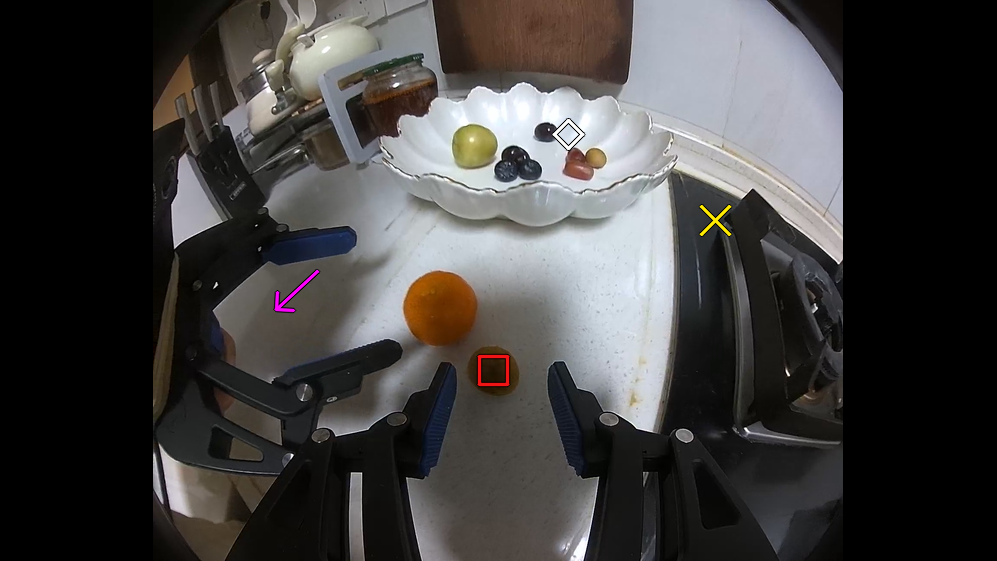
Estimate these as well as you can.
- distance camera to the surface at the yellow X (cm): 20.7
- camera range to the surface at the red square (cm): 13.2
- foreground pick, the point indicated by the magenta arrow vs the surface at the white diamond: point indicated by the magenta arrow
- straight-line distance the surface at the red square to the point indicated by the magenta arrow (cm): 23.2
